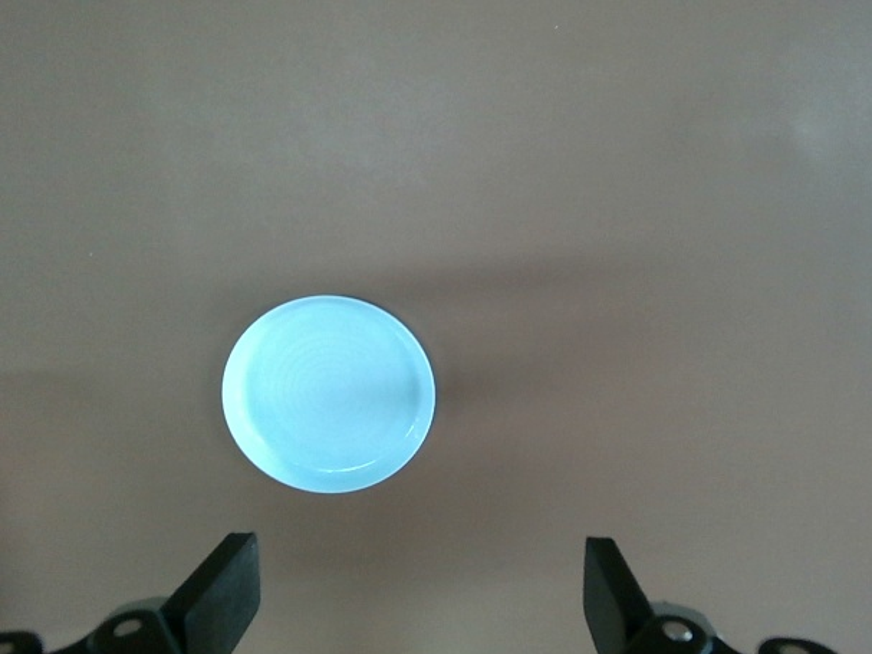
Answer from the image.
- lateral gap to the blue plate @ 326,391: Left 4.3 in
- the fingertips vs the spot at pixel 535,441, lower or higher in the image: Lower
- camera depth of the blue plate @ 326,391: 20.0 in
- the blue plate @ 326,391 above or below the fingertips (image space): Above
